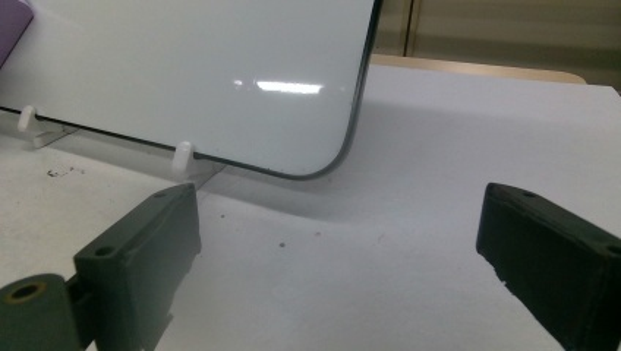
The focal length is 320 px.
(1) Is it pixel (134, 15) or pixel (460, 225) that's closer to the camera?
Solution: Pixel (460, 225)
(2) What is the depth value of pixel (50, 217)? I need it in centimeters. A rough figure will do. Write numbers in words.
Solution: Twenty-one centimetres
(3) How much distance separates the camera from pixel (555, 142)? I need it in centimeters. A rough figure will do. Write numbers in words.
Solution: Twenty-five centimetres
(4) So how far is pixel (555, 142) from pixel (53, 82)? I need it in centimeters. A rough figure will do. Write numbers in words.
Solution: Forty centimetres
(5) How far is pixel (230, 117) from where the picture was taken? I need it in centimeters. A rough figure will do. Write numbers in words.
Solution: Twenty centimetres
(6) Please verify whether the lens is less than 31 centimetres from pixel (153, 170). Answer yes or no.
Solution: Yes
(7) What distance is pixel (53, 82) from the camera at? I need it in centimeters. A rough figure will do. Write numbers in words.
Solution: Twenty-six centimetres
